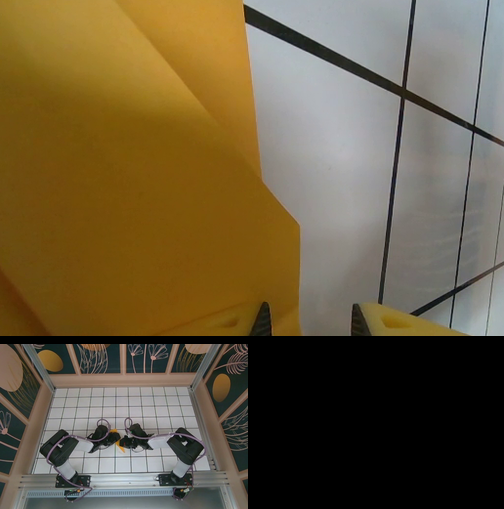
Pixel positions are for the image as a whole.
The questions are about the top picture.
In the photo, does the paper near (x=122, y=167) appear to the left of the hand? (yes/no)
Yes.

